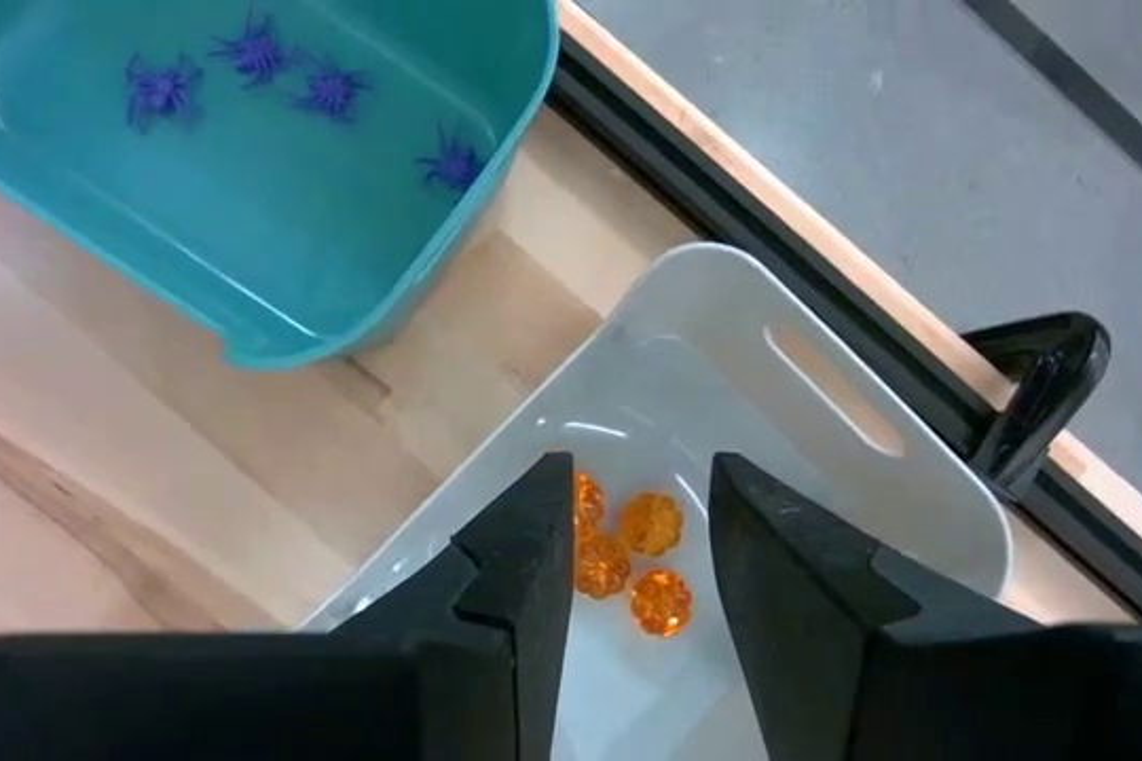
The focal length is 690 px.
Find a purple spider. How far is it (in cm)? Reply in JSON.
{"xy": [161, 87], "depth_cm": 25.7}
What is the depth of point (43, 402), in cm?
24.3
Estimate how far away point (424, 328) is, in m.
0.26
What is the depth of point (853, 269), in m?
0.27
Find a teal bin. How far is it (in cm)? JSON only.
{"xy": [261, 208], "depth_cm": 25.7}
